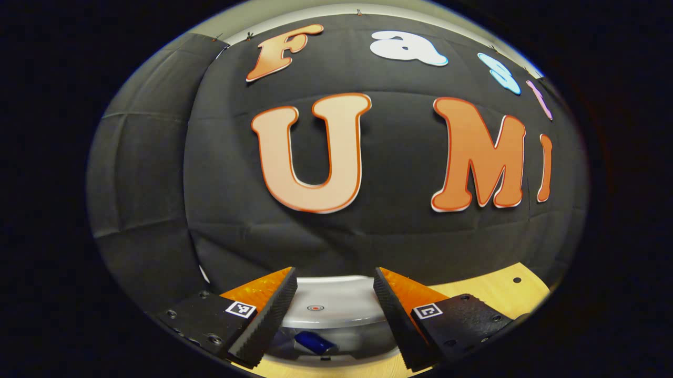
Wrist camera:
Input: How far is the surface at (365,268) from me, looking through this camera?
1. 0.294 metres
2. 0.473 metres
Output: 2.
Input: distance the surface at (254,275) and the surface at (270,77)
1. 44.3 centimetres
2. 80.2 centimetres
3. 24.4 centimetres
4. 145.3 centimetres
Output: 2.
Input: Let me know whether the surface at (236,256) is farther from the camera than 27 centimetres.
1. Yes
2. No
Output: 1.
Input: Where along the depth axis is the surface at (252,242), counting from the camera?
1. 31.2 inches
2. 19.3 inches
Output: 2.
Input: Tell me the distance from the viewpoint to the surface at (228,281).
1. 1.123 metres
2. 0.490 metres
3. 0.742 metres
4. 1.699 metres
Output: 2.
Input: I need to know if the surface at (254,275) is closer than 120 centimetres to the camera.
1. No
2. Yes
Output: 2.
